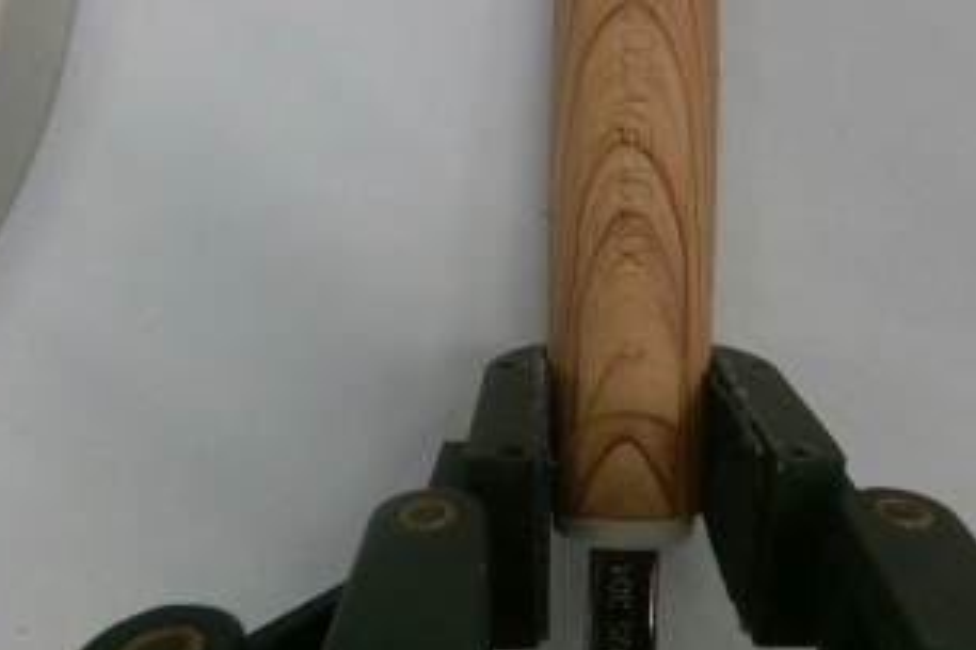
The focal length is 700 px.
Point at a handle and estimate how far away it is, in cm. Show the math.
Location: (632, 241)
Opposite edges: (552, 269), (712, 271)
Span in the image = √((712 - 552)² + (271 - 269)²) = 160 px
Physical span ≈ 2.0 cm
Depth = focal length × physical span / span in the image = 700 × 2.0 / 160 = 8.8 cm
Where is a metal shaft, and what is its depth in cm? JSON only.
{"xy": [622, 638], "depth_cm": 8.5}
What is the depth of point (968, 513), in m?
0.11
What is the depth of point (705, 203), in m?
0.09
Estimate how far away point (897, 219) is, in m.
0.11
